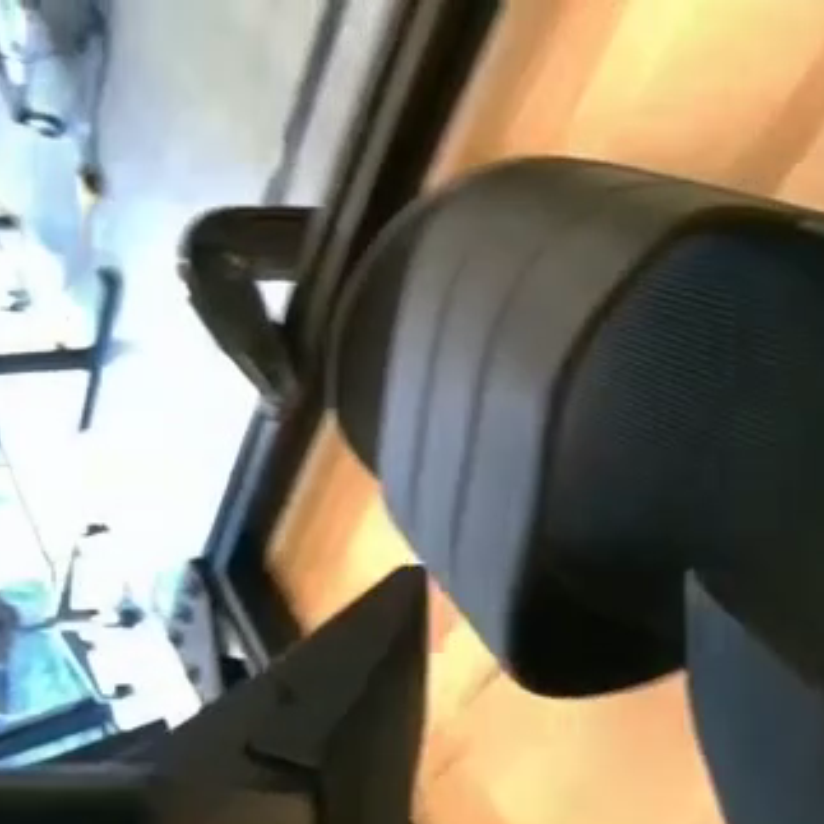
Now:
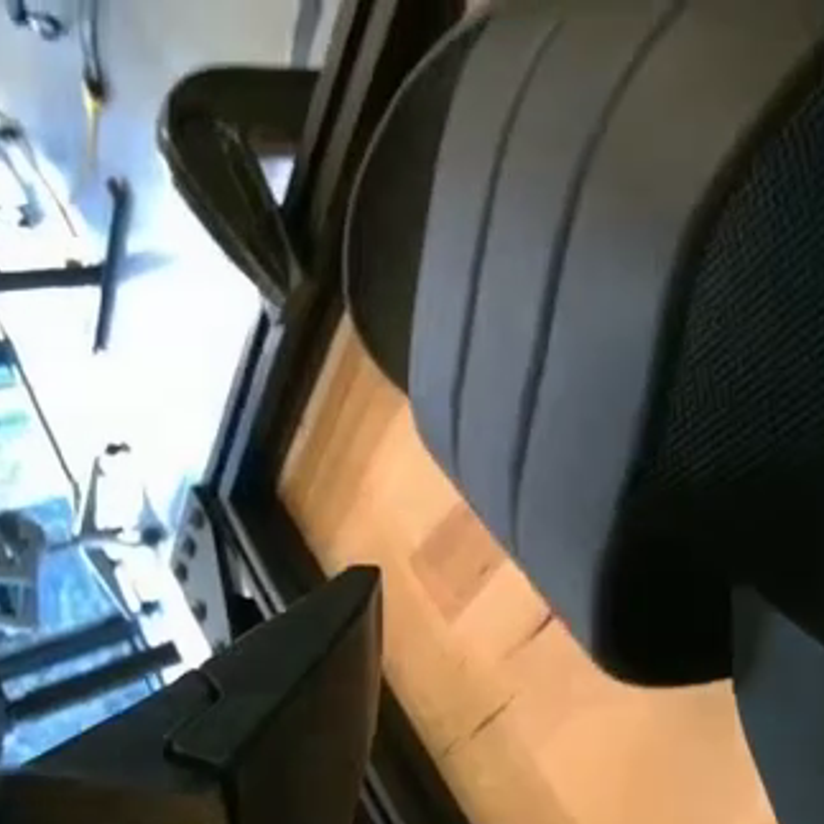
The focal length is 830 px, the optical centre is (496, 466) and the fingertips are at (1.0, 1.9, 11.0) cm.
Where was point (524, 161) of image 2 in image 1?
[458, 321]
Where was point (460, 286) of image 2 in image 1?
[415, 398]
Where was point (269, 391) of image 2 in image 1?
[263, 476]
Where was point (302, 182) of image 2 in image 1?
[297, 302]
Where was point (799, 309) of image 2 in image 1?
[646, 428]
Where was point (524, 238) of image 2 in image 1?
[457, 373]
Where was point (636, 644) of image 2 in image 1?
[548, 666]
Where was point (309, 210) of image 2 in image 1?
[303, 326]
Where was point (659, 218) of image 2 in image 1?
[539, 365]
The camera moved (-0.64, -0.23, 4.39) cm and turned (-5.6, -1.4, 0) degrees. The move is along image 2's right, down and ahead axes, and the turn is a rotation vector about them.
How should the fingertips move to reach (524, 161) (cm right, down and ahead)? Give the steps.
Match in image 1: (458, 321)
Lens distortion: small
Corrected for the turn = (458, 321) rotated by (5.6, 1.4, 0) degrees = (478, 236)
Disparity in y = 236 - 161 = 75 px
Pixels from centre = 236 - 466 = -230 px
Depth = (focal length * move down - pixels from centre * move ahead) / disparity = (830 * (-0.23) - (-230) * 4.39) / 75 = (-190.9 - (-1009.7)) / 75 = 818.8 / 75 = 10.9 cm
Right of the camera = (x - centre x) * depth / focal length = (524 - 496) * 10.9 / 830 = 0.4 cm
Down from the camera = (y - centre y) * depth / focal length = (161 - 466) * 10.9 / 830 = -4.0 cm
From the fingertips = (right, down, depth) - fingertips = (0.4, -4.0, 10.9) - (1.0, 1.9, 11.0) = (-0.6, -5.9, -0.1) cm
Between the fingers? no
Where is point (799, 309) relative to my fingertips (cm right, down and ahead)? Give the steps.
Match in image 1: (646, 428)
Lens distortion: small
Corrected for the turn = (646, 428) rotated by (5.6, 1.4, 0) degrees = (669, 346)
Disparity in x = 669 - 799 = -130 px
Pixels from centre = 669 - 496 = 173 px
Depth = (focal length * move right - pixels from centre * move ahead) / disparity = (830 * (-0.64) - 173 * 4.39) / (-130) = (-531.2 - 759.47) / (-130) = -1290.67 / (-130) = 9.9 cm
Right of the camera = (x - centre x) * depth / focal length = (799 - 496) * 9.9 / 830 = 3.6 cm
Down from the camera = (y - centre y) * depth / focal length = (309 - 466) * 9.9 / 830 = -1.9 cm
From the fingertips = (right, down, depth) - fingertips = (3.6, -1.9, 9.9) - (1.0, 1.9, 11.0) = (2.6, -3.8, -1.1) cm
Between the fingers? no
